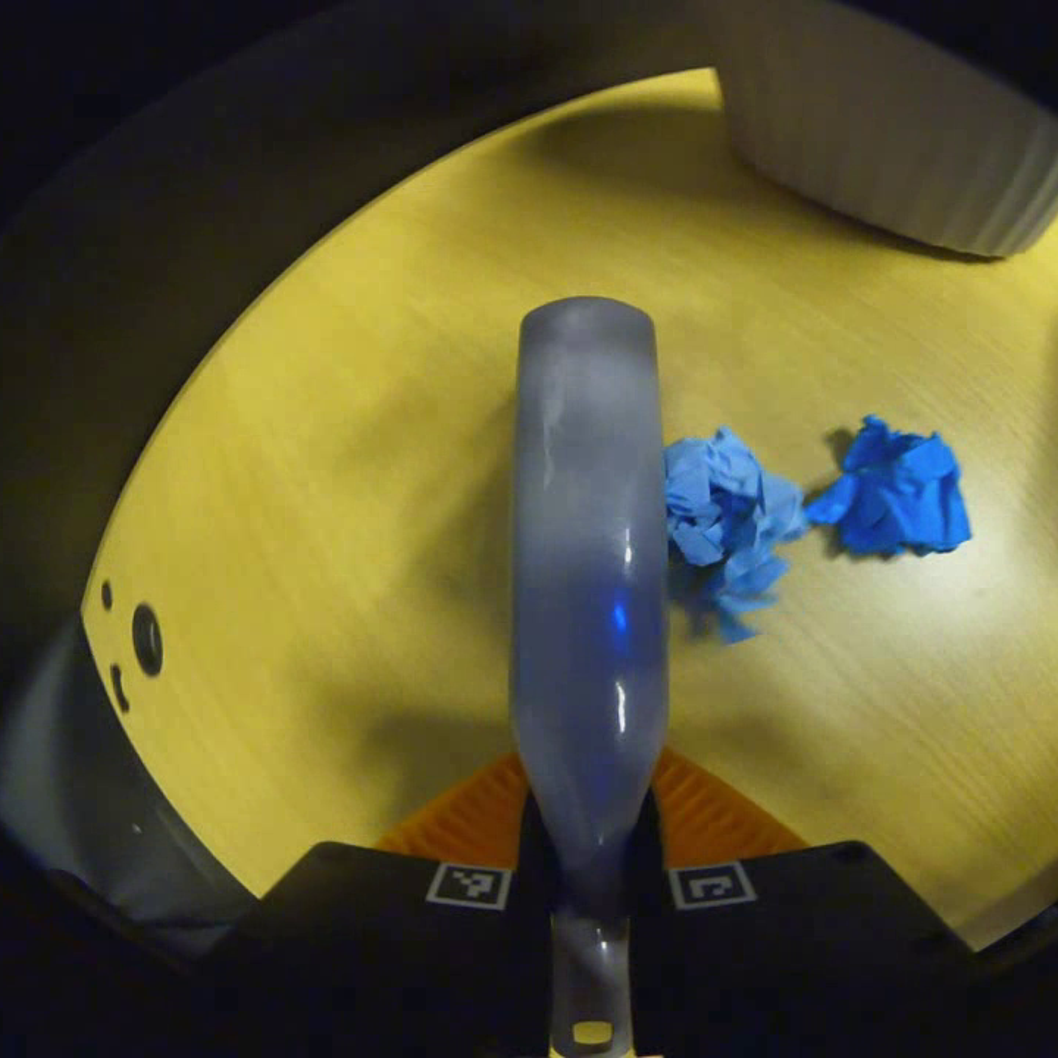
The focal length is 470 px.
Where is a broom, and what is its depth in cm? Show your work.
Position in the image: (588, 559)
Opposite edges: (510, 678), (666, 678)
Size in the image = 666 - 510 = 156 px
Physical size ≈ 3.7 cm
Distance = focal length · physical size / size in the image = 470 · 3.7 / 156 = 11.1 cm
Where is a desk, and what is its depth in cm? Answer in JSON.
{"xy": [341, 484], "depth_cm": 17.8}
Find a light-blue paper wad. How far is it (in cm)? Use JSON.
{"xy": [725, 522], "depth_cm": 12.5}
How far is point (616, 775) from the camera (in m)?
0.10
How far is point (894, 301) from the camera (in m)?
0.14
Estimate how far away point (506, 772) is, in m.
0.12
